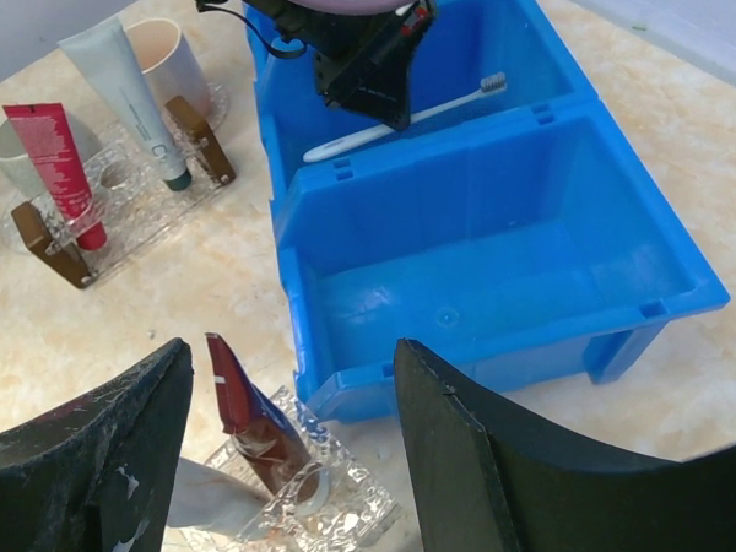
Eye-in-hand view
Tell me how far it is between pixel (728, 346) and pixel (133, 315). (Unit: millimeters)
461 mm

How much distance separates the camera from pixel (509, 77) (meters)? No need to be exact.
0.46 m

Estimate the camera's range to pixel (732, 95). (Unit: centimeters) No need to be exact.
49 cm

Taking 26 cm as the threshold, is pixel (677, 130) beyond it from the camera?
Yes

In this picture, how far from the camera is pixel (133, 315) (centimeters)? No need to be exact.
46 cm

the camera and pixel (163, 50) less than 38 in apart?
Yes

